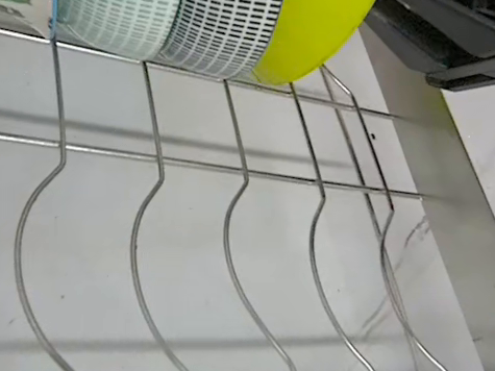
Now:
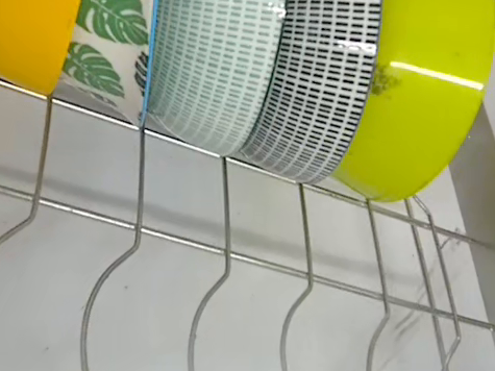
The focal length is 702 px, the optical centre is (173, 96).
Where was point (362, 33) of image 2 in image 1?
moved
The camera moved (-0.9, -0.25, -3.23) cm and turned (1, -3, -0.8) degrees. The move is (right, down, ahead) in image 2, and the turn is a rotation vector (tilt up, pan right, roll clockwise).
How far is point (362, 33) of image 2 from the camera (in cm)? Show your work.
In image 1: it moved, so can't triangulate
Depth: about 23.9 cm
